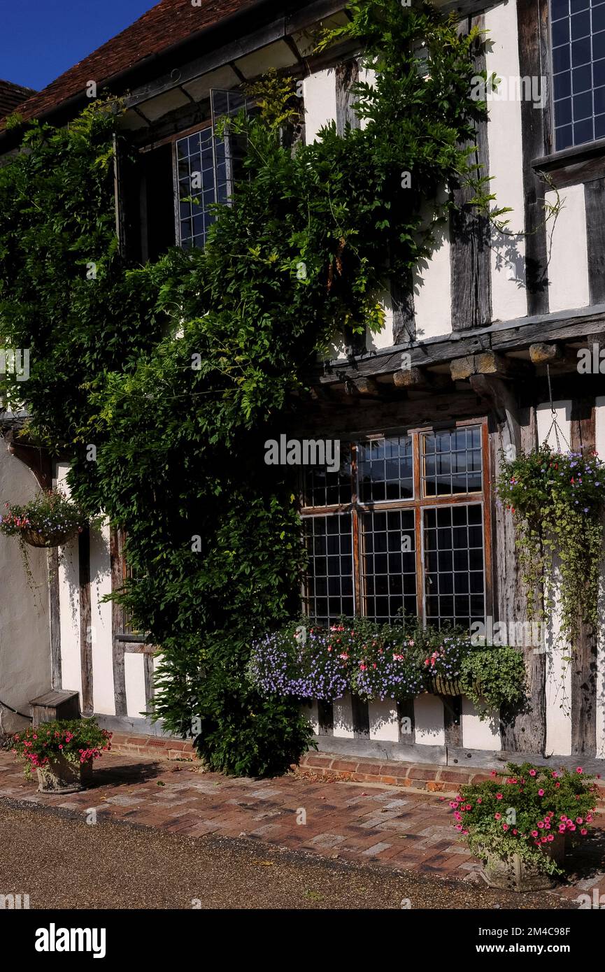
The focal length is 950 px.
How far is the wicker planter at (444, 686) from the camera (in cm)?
728.9
